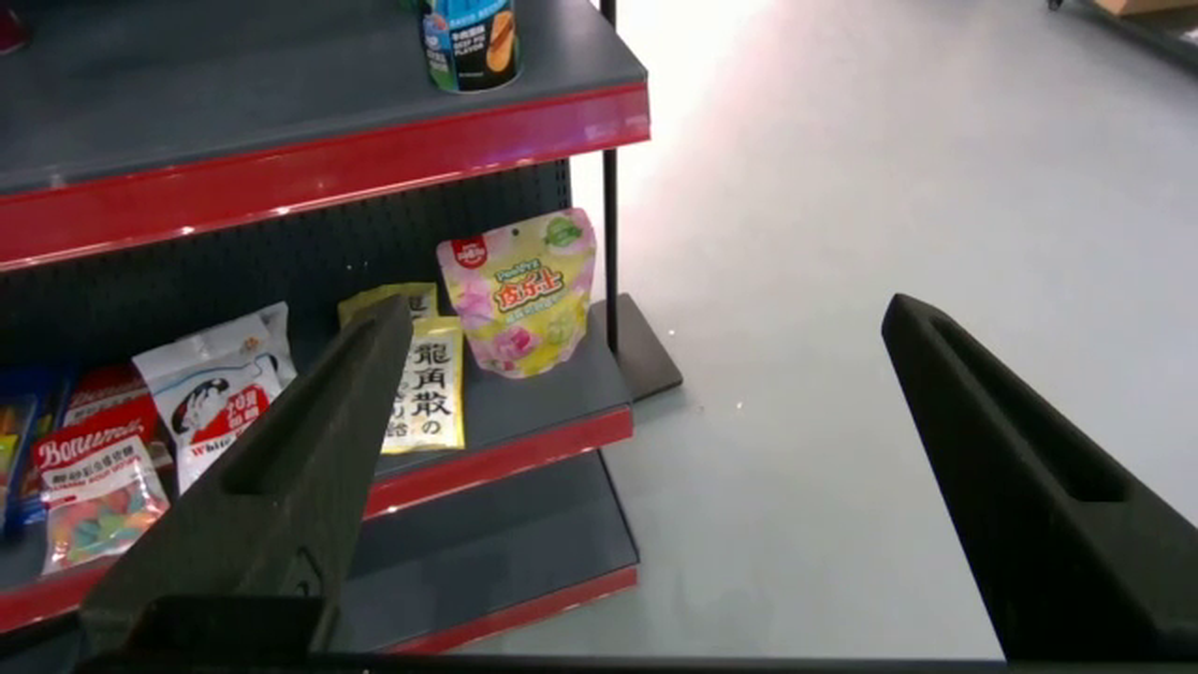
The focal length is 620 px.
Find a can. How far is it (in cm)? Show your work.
Position in the image: (452, 36)
Edges: (423, 45), (519, 45)
Span in pixels = 519 − 423 = 96 px
Real span ≈ 6.2 cm
Distance from the camera = focal length × real span ÷ span in pixels = 620 × 6.2 ÷ 96 = 40.0 cm
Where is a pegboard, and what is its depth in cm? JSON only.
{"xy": [98, 307], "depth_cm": 77.3}
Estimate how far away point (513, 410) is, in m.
0.771
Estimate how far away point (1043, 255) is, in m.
1.811
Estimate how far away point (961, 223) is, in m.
1.879
